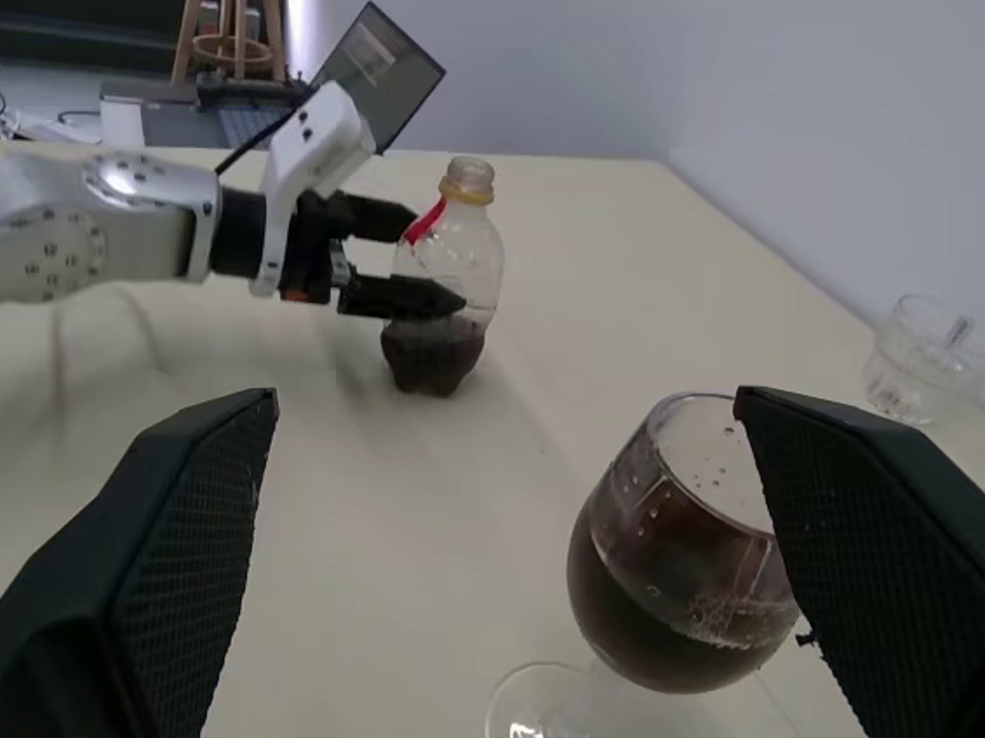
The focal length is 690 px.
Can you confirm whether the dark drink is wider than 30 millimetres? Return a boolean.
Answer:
true
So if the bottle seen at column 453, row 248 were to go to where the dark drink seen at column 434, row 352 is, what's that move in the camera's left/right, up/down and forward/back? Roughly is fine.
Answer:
left by 11 millimetres, then down by 60 millimetres, then forward by 26 millimetres
